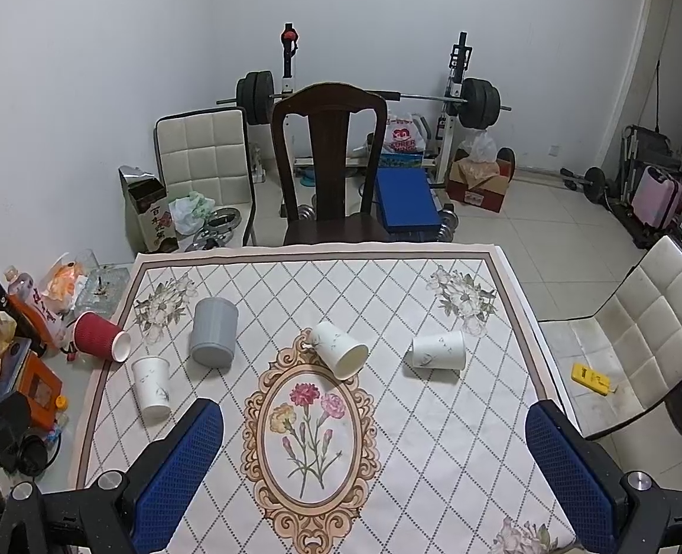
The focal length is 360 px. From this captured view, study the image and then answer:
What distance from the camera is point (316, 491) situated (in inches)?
18.63

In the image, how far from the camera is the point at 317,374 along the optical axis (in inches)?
24.38

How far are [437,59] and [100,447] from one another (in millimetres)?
2555

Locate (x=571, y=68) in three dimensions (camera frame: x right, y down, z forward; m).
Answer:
(1.658, -1.605, 1.981)

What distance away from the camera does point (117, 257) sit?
1126mm

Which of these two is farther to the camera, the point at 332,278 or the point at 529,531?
the point at 332,278

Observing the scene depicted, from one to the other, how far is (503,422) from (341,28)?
7.454 ft

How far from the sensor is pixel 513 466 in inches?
19.01

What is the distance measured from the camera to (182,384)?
1.970ft

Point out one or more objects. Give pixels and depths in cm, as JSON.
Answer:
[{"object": "white padded chair", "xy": [654, 333], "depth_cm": 79.3}, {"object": "white paper cup", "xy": [152, 387], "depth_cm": 53.3}, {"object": "red ribbed paper cup", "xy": [101, 335], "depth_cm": 59.1}, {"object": "grey mug", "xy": [213, 332], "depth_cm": 59.1}]

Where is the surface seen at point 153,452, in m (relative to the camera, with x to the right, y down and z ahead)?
(-0.051, 0.045, 0.080)

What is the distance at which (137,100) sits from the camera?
45.27 inches

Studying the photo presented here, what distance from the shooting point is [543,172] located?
8.693 ft

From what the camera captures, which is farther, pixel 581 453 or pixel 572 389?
pixel 572 389

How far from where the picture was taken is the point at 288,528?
431 millimetres

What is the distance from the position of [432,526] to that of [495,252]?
0.654 meters

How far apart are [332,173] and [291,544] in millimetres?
1242

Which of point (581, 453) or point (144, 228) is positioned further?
point (144, 228)
